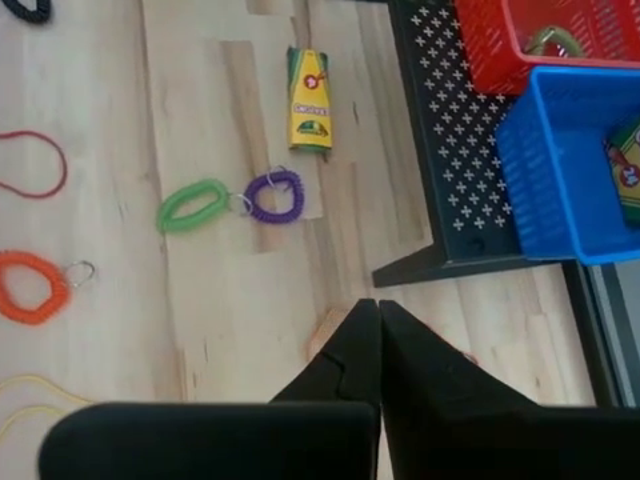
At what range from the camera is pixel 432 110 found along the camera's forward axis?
28.0cm

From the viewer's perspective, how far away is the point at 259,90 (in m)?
0.40

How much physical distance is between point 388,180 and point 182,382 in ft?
0.83

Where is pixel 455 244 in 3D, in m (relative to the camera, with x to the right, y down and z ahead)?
(0.084, 0.003, 0.262)

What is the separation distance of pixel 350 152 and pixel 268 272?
0.14 meters

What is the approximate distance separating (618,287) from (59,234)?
0.53 meters

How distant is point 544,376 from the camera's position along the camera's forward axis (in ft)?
1.35

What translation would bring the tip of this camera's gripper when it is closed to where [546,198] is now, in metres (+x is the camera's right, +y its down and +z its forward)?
(0.110, -0.043, 0.126)

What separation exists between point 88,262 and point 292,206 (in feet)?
0.54

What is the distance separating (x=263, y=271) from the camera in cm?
36.7

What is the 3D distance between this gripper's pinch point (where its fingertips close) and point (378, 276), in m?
0.27

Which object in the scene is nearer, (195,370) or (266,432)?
(266,432)

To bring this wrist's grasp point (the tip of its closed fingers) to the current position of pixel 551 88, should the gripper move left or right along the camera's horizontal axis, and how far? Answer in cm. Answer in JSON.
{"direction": "right", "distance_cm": 12.2}

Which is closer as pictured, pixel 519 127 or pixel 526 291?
pixel 519 127

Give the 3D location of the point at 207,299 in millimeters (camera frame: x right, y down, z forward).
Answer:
(-90, 48, 351)

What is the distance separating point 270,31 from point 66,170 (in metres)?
0.22

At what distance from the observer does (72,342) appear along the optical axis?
32.2 centimetres

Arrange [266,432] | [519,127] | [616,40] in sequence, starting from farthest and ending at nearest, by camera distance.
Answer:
[616,40] → [519,127] → [266,432]

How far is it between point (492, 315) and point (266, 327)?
0.22m

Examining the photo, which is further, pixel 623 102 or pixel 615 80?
pixel 623 102

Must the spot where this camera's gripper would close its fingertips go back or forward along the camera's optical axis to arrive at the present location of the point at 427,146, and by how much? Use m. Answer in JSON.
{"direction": "forward", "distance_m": 0.163}

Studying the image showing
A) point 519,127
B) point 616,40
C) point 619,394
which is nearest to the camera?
point 519,127

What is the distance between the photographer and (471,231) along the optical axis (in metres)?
0.27

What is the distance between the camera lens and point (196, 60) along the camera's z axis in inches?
15.44

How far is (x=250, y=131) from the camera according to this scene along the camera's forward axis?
1.281ft

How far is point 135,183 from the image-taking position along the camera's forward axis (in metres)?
0.36

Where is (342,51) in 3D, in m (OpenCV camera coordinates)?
(0.023, -0.190, 0.433)
